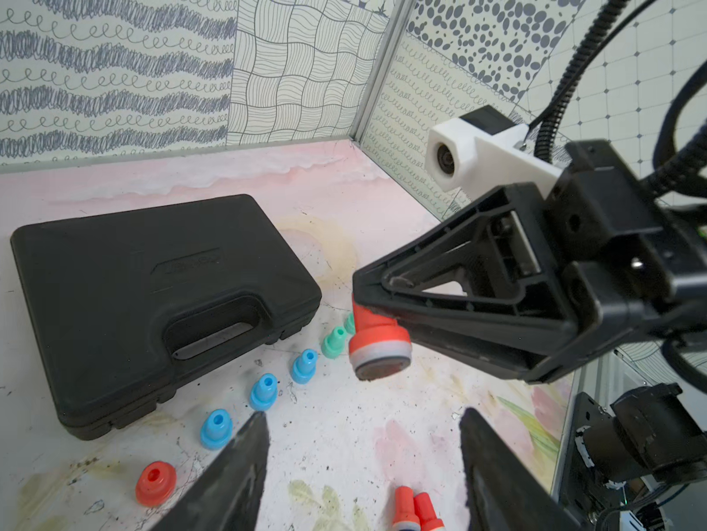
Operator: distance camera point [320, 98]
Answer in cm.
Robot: 70.1cm
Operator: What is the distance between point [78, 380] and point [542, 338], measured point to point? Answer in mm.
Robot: 294mm
